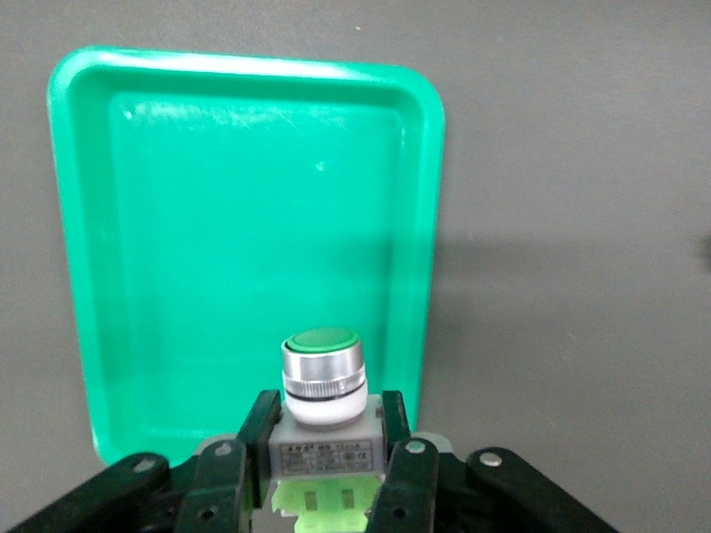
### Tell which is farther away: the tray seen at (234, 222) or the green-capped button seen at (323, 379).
the tray

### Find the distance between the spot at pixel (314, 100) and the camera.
12.3 inches

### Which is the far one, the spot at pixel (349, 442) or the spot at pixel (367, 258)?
the spot at pixel (367, 258)

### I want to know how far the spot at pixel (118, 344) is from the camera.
13.5 inches

